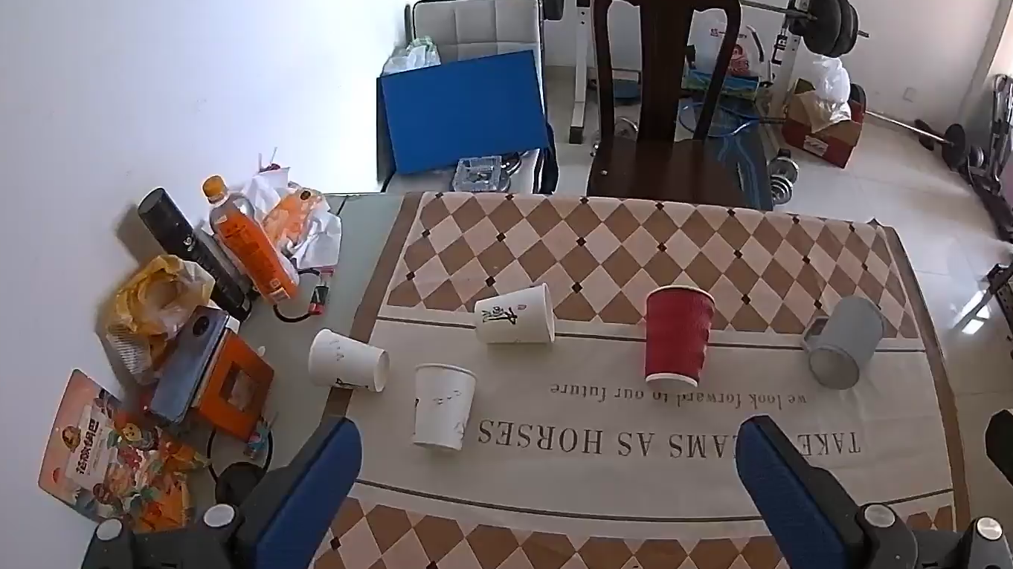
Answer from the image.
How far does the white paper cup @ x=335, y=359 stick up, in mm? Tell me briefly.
It stands 70 millimetres high.
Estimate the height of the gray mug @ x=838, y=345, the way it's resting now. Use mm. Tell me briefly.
It's 81 millimetres tall.
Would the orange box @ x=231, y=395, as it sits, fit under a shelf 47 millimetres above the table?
No.
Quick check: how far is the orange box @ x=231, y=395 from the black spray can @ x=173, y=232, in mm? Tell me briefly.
Close to 230 millimetres.
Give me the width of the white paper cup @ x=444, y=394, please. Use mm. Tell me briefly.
roughly 62 millimetres
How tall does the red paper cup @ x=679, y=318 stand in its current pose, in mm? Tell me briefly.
It's 84 millimetres tall.
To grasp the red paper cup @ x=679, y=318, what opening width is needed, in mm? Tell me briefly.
I'd estimate 74 millimetres.
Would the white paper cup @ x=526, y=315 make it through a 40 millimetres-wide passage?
No.
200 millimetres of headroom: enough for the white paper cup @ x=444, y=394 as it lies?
Yes.
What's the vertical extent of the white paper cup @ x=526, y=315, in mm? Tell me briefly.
It's 72 millimetres tall.
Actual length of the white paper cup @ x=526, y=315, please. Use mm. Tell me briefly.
It's 95 millimetres long.
